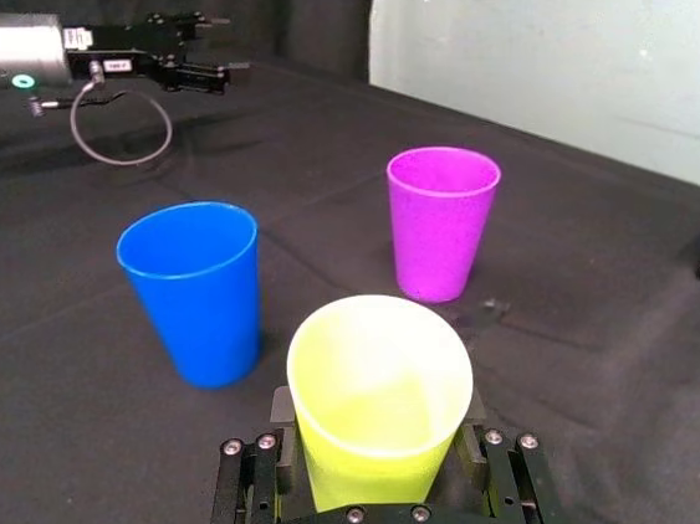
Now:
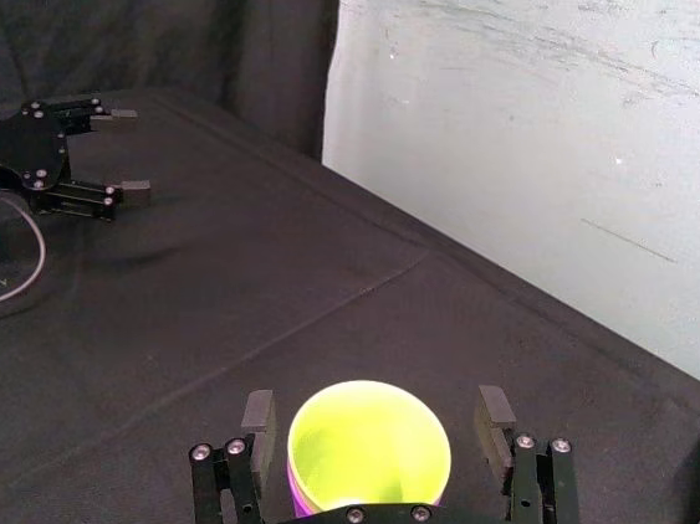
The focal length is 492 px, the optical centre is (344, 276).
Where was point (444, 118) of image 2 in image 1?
[478, 47]
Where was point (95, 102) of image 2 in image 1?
[197, 14]
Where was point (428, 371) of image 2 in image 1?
hidden
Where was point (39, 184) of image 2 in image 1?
[170, 63]
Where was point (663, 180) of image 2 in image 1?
[686, 62]
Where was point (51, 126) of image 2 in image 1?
[170, 29]
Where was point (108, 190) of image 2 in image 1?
[219, 68]
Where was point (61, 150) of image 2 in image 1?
[181, 43]
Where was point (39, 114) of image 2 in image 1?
[160, 21]
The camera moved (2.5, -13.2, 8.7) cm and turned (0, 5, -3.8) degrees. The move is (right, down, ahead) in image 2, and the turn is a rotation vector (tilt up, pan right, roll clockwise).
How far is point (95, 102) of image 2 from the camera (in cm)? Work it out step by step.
Match in image 1: (197, 14)
Lens distortion: small
Without the rotation = (197, 14) rotated by (0, -5, 3.8) degrees = (167, -5)
Disparity in y = -5 - 102 = -107 px
Pixels from centre = -5 - 276 = -281 px
Depth = (focal length * move down - pixels from centre * move ahead) / disparity = (492 * (-13.2) - (-281) * 8.7) / (-107) = (-6494.4 - (-2444.7)) / (-107) = -4049.7 / (-107) = 37.8 cm
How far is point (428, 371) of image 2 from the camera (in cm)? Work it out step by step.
Match in image 1: hidden, so can't triangulate
Estimated depth ≈ 34.8 cm
